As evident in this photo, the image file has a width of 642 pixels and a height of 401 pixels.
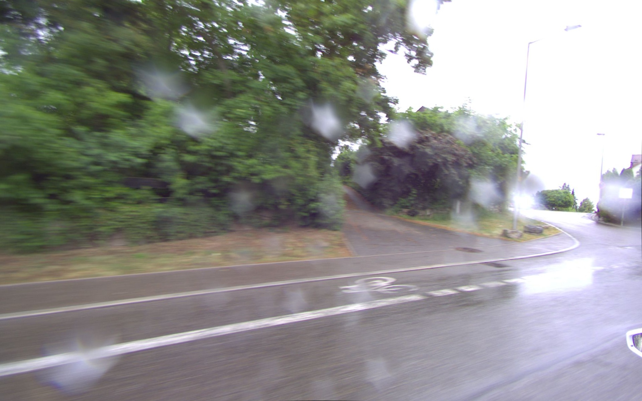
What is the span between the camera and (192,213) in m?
8.05

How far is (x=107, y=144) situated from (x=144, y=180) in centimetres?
117

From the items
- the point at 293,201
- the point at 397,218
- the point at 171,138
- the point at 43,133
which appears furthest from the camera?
the point at 397,218

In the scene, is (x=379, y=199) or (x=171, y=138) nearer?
(x=171, y=138)

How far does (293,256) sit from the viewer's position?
744 cm

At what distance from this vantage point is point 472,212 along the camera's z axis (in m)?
18.7

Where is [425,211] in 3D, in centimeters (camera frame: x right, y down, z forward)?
(500, 39, 1608)

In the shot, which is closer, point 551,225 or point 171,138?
point 171,138

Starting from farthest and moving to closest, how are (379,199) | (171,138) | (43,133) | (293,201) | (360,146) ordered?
(360,146), (379,199), (293,201), (171,138), (43,133)

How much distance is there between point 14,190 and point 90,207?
3.82 feet

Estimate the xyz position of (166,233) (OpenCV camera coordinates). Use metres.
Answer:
(-3.71, 0.68, 7.74)

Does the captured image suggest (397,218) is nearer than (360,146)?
Yes

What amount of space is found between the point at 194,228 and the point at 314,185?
338cm

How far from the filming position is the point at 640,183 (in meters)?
20.8

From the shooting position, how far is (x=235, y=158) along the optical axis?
8.04 m

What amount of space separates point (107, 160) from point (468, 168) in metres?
14.2

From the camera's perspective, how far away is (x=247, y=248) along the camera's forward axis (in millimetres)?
7699

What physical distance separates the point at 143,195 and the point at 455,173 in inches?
528

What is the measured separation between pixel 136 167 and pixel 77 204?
131cm

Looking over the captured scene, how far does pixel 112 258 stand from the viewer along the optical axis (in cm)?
627

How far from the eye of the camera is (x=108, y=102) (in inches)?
272

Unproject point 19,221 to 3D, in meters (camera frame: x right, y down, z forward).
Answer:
(-5.58, 0.33, 6.06)

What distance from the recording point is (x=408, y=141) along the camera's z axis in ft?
44.8
